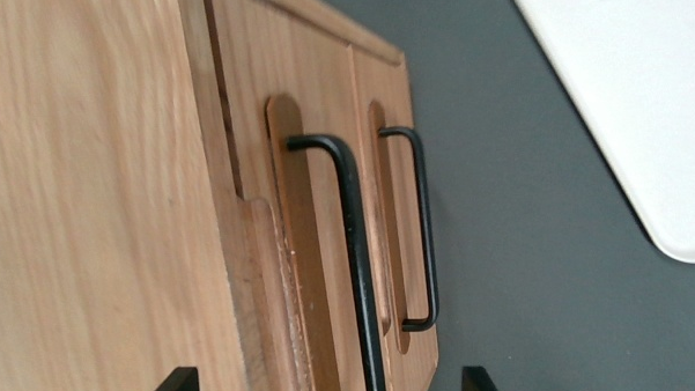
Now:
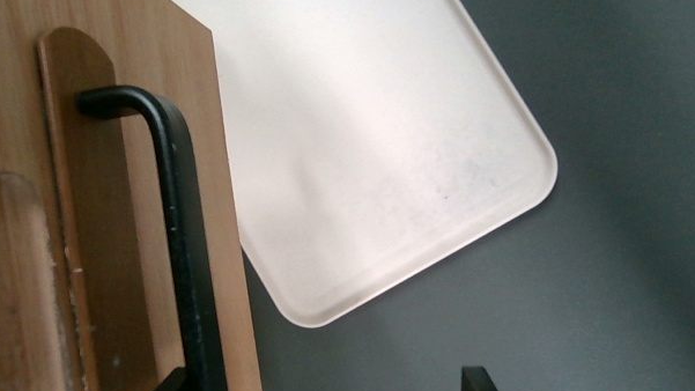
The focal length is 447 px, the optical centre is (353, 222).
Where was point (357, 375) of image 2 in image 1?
out of view
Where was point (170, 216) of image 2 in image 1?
moved
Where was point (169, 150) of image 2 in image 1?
moved
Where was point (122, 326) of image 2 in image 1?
moved
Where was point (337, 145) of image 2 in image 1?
out of view
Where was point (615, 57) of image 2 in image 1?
out of view
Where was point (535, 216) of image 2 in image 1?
out of view
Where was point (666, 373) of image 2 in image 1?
out of view
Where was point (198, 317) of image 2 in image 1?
moved
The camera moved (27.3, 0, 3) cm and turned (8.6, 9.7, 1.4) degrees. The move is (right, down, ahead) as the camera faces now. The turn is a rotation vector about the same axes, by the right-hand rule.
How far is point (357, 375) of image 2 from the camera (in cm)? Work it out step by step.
In image 1: out of view, so can't triangulate
Depth by eye ≈ 41.0 cm
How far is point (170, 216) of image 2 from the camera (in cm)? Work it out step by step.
In image 1: it moved, so can't triangulate
Depth by eye ≈ 13.8 cm
